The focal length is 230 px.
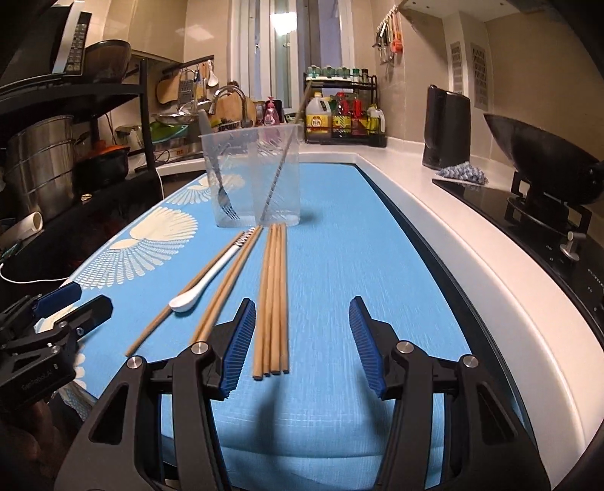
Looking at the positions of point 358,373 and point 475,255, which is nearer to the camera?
point 358,373

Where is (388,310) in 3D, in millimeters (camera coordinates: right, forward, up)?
(80, 197, -59)

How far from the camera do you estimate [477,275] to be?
6.38 inches

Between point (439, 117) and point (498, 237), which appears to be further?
point (439, 117)

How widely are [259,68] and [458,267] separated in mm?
1563

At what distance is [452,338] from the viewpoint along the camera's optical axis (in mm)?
158

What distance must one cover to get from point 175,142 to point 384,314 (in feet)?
4.632

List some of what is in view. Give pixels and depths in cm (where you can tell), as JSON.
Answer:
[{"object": "white spoon", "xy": [211, 274], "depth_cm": 24.4}, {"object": "black kettle", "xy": [447, 128], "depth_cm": 47.8}, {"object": "clear plastic container", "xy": [251, 181]}, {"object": "metal fork", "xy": [224, 200], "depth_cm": 35.3}]

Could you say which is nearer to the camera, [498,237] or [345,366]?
[345,366]

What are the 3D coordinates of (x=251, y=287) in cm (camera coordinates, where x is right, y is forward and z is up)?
(-5.0, 22.8, -4.1)

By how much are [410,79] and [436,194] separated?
28.17 inches

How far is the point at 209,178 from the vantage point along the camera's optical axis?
0.337m

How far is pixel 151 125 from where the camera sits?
39.16 inches

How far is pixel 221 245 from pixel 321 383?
9.28 inches

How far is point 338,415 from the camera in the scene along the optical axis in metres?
0.117

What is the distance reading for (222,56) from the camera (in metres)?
1.009

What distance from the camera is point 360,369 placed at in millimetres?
147

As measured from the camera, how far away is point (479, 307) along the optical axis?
0.154 metres
